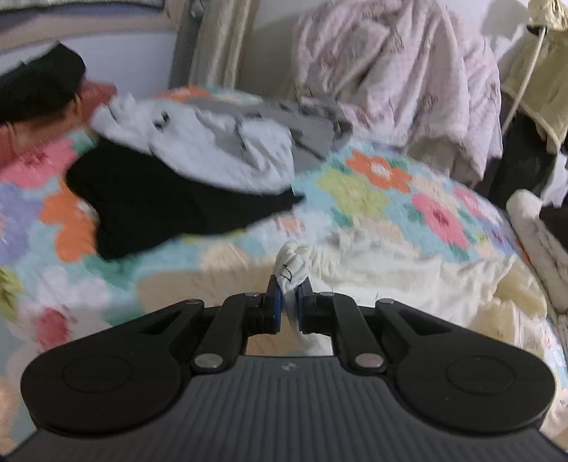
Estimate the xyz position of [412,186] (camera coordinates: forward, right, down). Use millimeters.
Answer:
(595, 305, -104)

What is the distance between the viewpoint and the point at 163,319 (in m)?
0.079

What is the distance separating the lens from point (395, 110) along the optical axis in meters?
0.748

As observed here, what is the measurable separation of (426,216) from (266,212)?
34.1 cm

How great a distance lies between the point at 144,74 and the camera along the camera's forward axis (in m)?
0.866

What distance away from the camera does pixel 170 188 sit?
1.045 ft

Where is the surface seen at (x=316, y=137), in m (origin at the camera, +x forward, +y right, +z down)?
(0.563, 0.069, -0.200)

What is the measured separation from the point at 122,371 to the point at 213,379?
0.076 feet

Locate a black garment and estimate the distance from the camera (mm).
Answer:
(166,207), 298 mm

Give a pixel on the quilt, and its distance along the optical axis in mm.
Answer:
(375,189), 532 mm

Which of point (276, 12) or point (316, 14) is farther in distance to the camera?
point (276, 12)

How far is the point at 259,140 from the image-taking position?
15.79 inches

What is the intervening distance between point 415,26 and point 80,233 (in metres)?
1.041

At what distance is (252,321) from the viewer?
9.5 cm

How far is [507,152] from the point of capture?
35.63 inches

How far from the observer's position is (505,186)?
3.044 feet

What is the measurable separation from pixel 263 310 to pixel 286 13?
56.70 inches

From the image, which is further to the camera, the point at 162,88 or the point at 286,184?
the point at 162,88

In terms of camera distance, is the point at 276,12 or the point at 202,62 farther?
the point at 276,12
